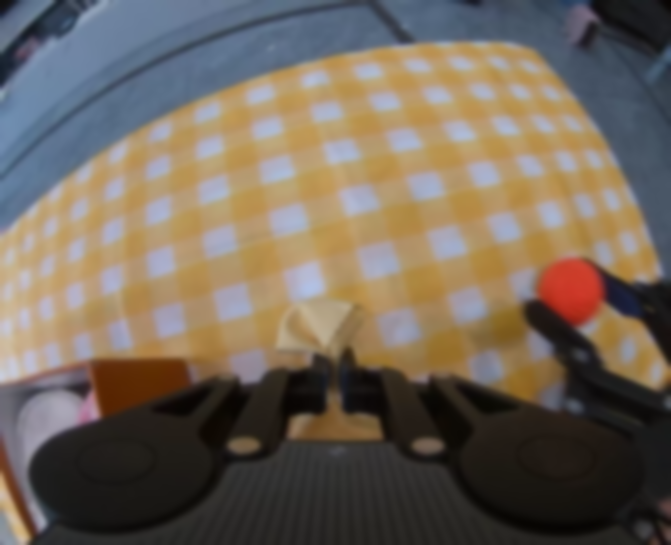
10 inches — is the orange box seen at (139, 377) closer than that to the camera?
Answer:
Yes.
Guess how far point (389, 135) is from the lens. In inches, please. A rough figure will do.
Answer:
About 10 inches.
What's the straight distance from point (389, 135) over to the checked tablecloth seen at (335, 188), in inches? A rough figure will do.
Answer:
About 3 inches.
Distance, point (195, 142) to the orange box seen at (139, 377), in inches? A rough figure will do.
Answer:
About 9 inches.
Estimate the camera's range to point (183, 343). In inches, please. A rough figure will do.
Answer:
About 9 inches.
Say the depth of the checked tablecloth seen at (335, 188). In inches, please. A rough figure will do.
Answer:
About 10 inches.
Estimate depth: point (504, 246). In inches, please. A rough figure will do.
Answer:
About 9 inches.
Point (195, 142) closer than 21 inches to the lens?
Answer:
Yes.
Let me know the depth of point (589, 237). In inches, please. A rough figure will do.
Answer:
About 9 inches.
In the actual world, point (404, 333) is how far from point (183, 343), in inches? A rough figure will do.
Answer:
About 7 inches.
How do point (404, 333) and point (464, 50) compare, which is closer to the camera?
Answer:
Point (404, 333).
